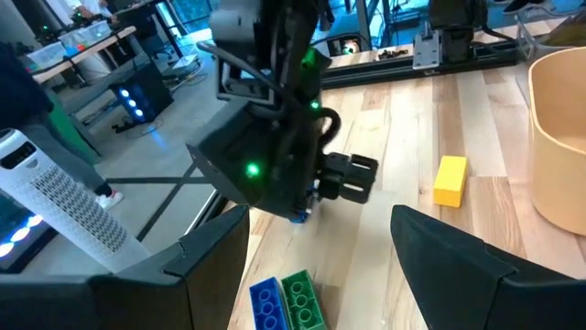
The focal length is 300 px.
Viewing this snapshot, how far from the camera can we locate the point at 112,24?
11.299 feet

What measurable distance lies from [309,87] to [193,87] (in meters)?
4.237

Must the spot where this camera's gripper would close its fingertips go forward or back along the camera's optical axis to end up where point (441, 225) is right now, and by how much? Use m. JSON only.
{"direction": "back", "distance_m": 0.024}

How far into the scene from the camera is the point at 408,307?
295mm

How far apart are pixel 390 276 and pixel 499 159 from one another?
0.228 m

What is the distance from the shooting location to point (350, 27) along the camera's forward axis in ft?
7.571

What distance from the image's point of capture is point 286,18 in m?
0.213

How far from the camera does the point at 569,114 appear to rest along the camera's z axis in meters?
0.364

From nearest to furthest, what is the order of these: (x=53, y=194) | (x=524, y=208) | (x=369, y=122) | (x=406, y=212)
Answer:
(x=406, y=212) < (x=524, y=208) < (x=369, y=122) < (x=53, y=194)

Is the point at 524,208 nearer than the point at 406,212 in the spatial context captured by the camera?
No

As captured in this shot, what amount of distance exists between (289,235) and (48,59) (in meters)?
3.892

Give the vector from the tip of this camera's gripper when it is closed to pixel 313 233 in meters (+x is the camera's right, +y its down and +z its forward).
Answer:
(0.015, 0.070, 0.293)

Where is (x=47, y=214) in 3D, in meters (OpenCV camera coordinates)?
(-0.956, 0.182, 1.128)

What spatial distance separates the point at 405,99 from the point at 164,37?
509.1 centimetres

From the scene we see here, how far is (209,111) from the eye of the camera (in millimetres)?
3300

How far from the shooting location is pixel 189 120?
129.24 inches

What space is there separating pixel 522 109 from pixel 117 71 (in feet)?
13.331

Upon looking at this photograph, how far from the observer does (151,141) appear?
315.7cm

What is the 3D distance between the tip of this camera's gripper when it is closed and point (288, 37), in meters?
0.156

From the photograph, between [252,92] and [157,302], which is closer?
[157,302]

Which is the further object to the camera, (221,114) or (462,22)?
(462,22)

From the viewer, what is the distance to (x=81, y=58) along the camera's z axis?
3.160 metres

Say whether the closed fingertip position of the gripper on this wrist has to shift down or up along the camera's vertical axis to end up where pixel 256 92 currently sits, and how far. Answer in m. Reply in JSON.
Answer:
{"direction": "up", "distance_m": 0.080}

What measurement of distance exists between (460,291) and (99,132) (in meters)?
4.528

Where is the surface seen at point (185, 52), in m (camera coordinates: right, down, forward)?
(-1.879, -1.967, 5.040)

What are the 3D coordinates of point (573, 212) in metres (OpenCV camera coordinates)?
(0.265, 0.042, 0.279)

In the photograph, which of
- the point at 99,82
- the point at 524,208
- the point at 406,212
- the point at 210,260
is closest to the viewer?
the point at 210,260
